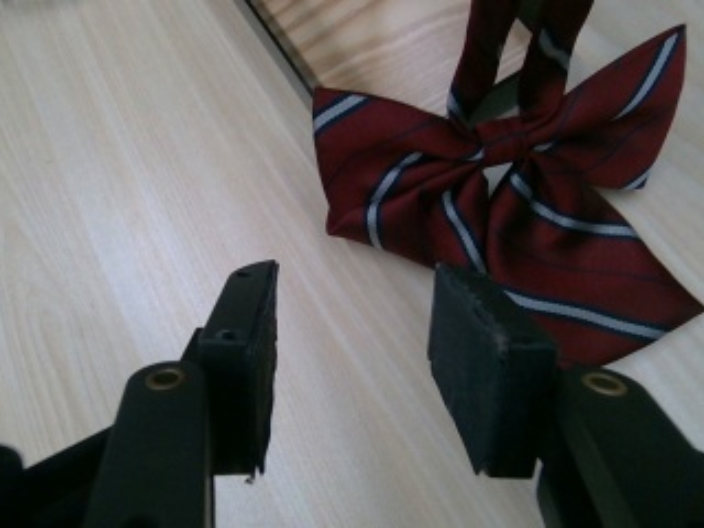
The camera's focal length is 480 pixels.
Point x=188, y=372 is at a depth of 7 centimeters.
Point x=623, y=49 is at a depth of 22 centimeters.
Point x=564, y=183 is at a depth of 18 centimeters.
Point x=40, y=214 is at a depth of 23 centimeters.
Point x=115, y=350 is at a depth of 21 centimeters.
